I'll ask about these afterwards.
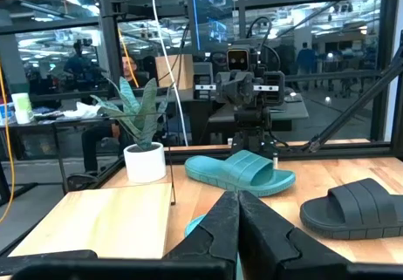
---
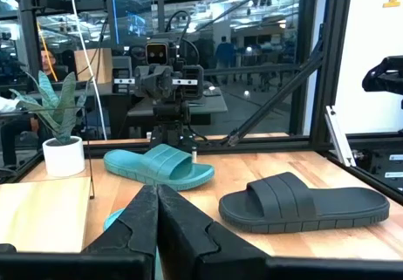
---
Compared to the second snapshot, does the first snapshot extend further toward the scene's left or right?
left
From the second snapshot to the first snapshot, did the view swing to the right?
no
